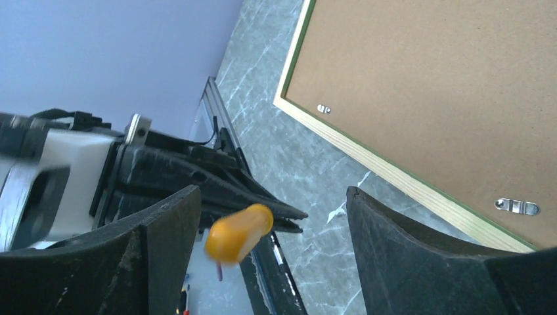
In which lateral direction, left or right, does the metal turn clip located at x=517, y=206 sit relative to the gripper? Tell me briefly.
Measured against the claw, the metal turn clip located at x=517, y=206 lies right.
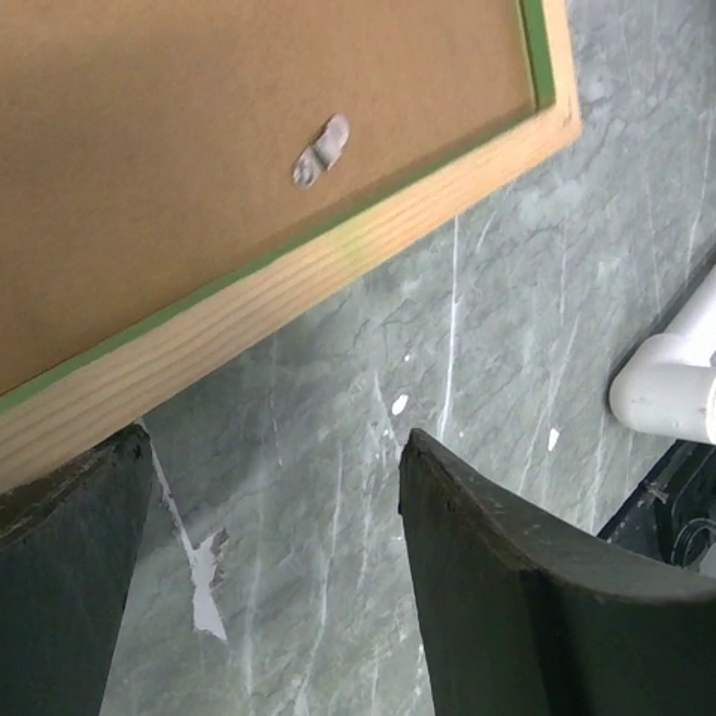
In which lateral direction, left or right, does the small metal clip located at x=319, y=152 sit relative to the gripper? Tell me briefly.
Measured against the claw, the small metal clip located at x=319, y=152 lies right.
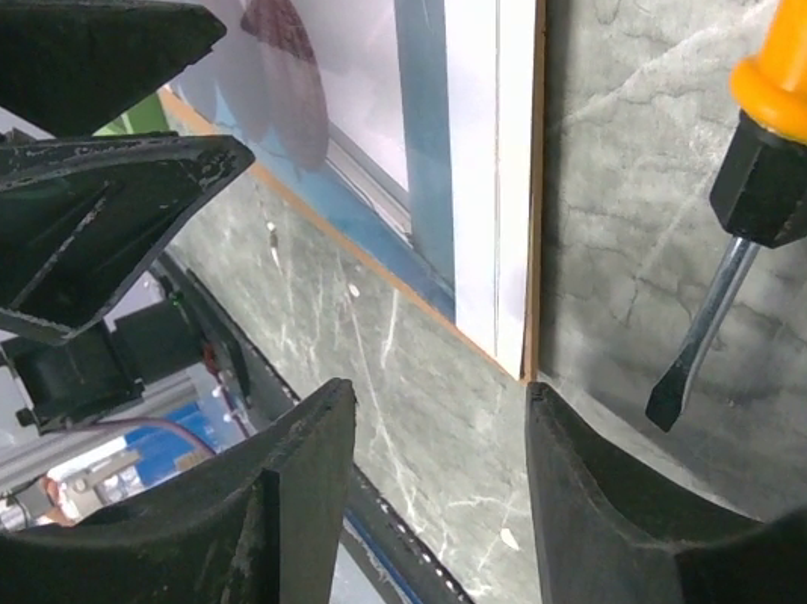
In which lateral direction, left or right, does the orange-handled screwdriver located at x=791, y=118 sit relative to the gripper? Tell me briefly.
Measured against the claw, the orange-handled screwdriver located at x=791, y=118 lies right.
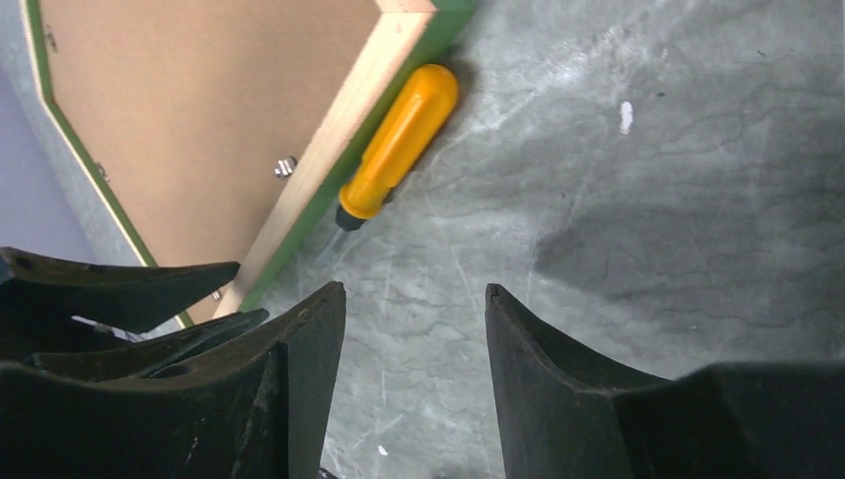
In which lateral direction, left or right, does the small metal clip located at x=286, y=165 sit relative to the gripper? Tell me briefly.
Measured against the claw, the small metal clip located at x=286, y=165 lies left.
